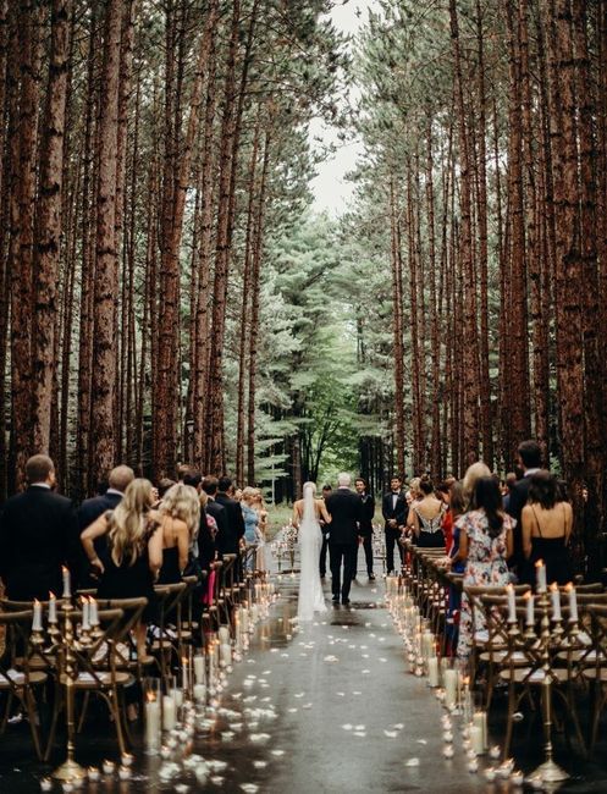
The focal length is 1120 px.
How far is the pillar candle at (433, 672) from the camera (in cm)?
1098.4
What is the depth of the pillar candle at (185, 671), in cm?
1069.5
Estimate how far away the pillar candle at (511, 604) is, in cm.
718.4
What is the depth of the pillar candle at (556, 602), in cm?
698.0
